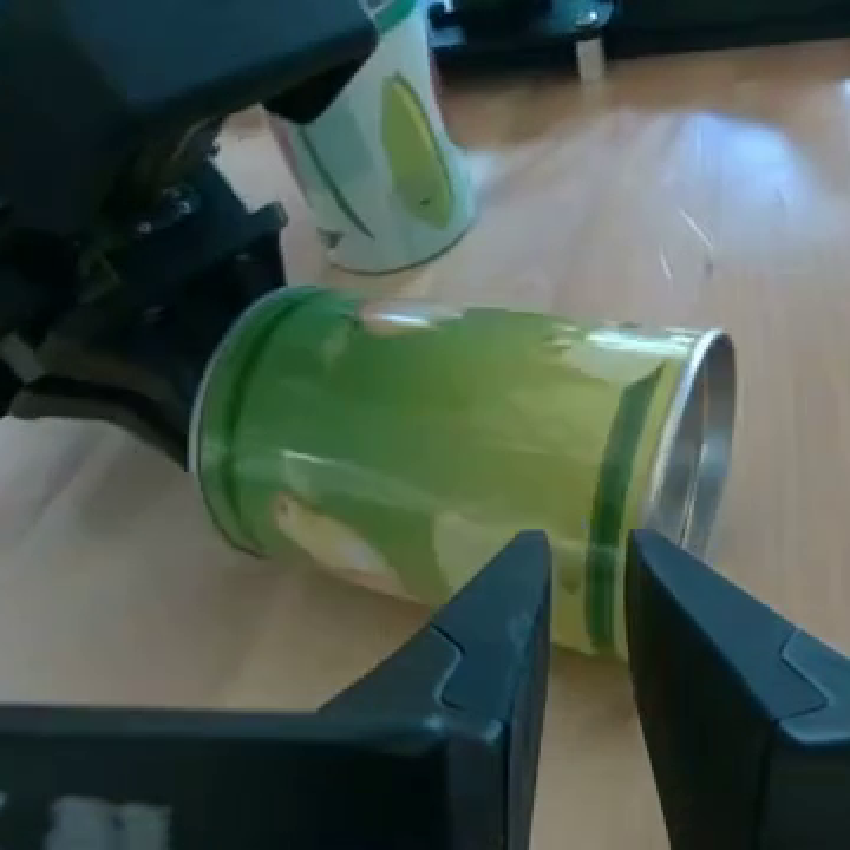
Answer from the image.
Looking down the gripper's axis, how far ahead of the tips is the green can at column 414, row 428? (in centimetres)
3.6 cm
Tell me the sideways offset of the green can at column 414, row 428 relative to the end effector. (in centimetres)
left: 2.8 cm
